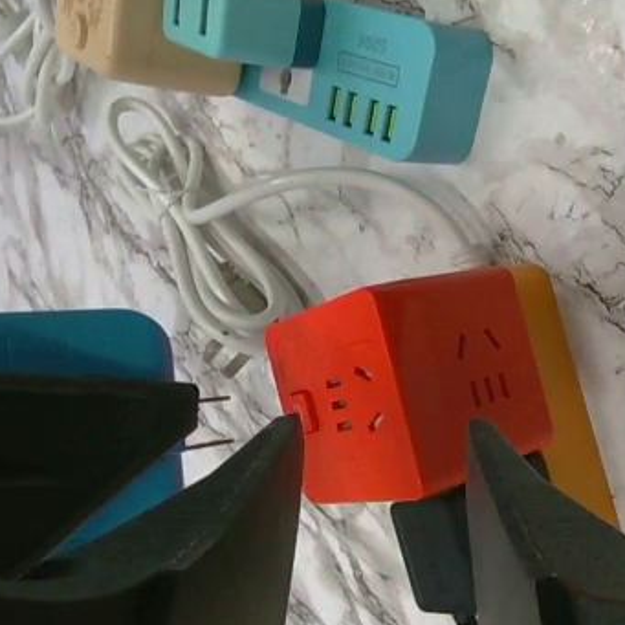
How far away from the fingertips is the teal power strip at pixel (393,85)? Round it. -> approx. 15 centimeters
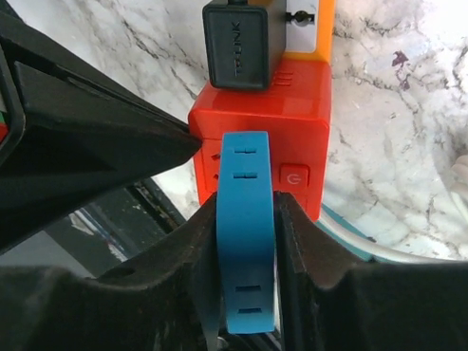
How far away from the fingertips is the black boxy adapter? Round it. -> approx. 6 centimeters
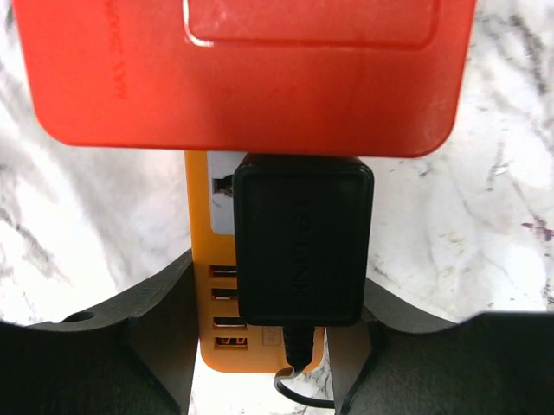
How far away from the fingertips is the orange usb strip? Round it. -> approx. 4 centimeters
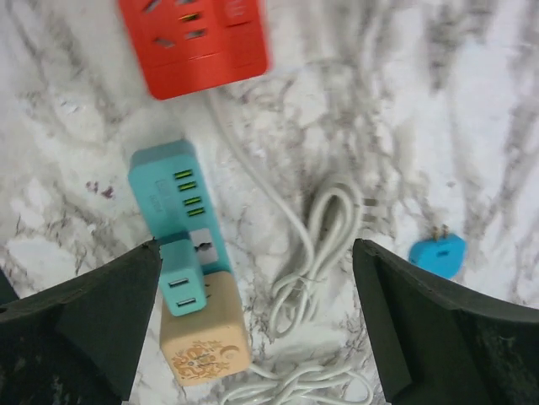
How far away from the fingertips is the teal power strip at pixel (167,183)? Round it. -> approx. 11 centimeters
